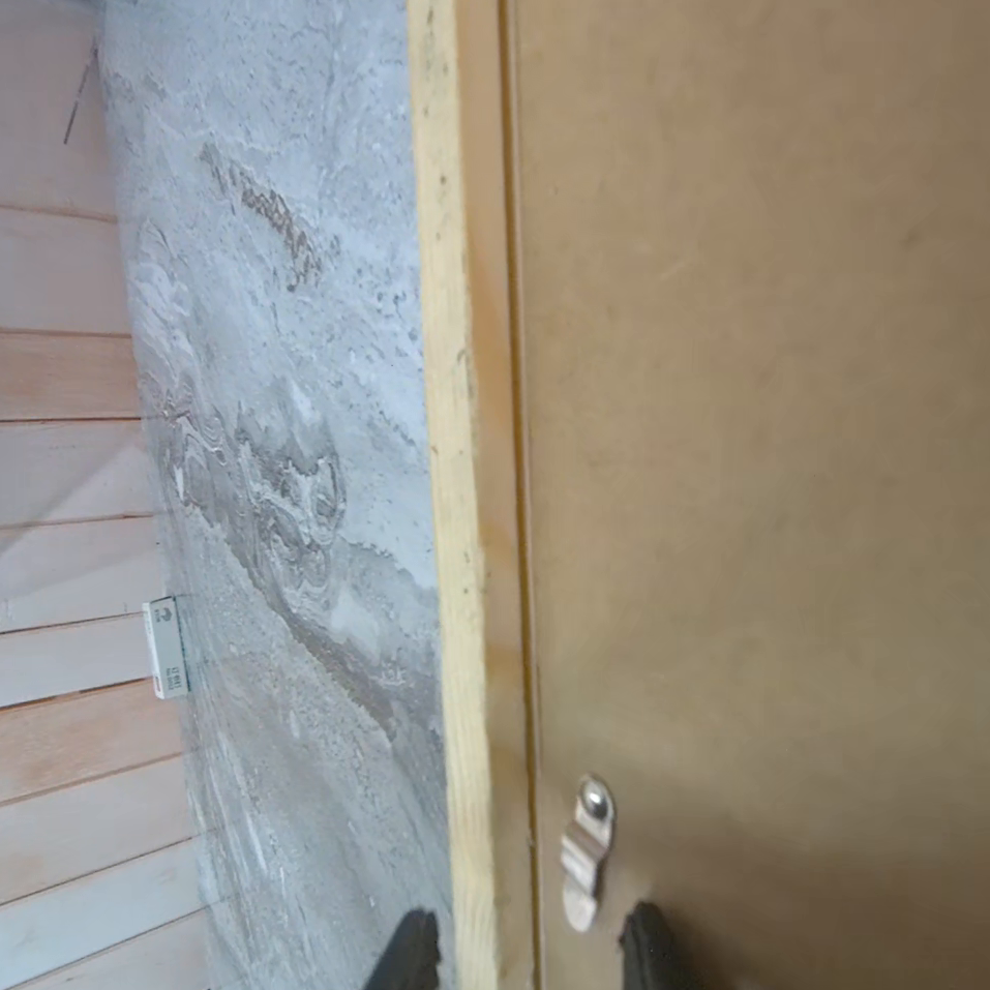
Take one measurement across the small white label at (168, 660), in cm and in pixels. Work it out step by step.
Real span ≈ 5.8 cm
Edges: (159, 599), (174, 698)
Span in pixels = √((174 − 159)² + (698 − 599)²) = 100 px
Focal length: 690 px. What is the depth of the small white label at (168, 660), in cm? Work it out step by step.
Depth = focal length × real span / span in pixels = 690 × 5.8 / 100 = 40.0 cm
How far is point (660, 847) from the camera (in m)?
0.092
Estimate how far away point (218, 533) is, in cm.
31.3
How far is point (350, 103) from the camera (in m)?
0.160
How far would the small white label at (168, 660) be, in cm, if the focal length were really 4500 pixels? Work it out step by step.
Depth = focal length × real span / span in pixels = 4500 × 5.8 / 100 = 261.0 cm
